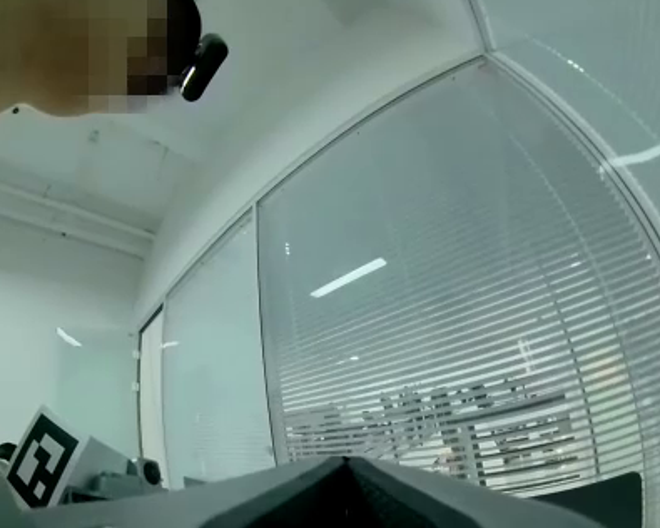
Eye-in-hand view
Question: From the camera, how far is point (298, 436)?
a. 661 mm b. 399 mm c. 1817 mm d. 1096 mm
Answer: a

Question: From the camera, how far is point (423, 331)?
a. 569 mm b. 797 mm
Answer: a

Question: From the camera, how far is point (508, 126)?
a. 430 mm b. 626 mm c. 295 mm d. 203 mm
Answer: b

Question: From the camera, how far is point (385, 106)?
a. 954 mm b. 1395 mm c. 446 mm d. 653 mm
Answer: a

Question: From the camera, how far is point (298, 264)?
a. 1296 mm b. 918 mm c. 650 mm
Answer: b

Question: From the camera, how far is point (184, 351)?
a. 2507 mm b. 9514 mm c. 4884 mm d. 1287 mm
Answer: d

